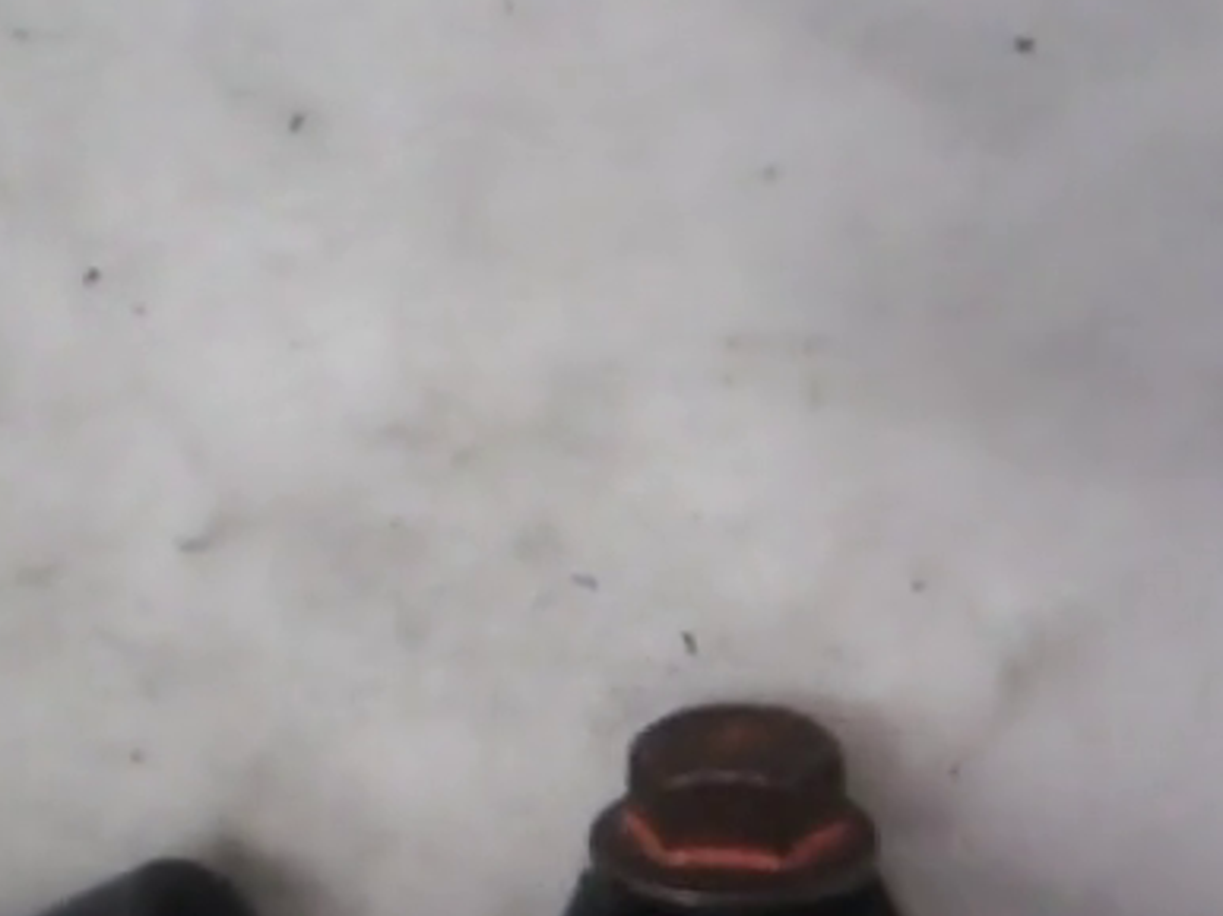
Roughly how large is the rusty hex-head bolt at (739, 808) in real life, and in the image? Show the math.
True size ≈ 1.7 cm
Endpoints: (613, 808), (860, 808)
Size in pixels = 860 - 613 = 247 px
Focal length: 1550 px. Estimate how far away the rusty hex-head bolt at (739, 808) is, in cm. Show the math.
Distance from the camera = focal length · true size / size in pixels = 1550 · 1.7 / 247 = 10.7 cm
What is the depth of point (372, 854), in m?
0.118
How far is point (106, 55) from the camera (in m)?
0.107
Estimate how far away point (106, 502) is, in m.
0.114
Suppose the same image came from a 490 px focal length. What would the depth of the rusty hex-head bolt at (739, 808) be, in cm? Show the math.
Distance from the camera = focal length · true size / size in pixels = 490 · 1.7 / 247 = 3.4 cm
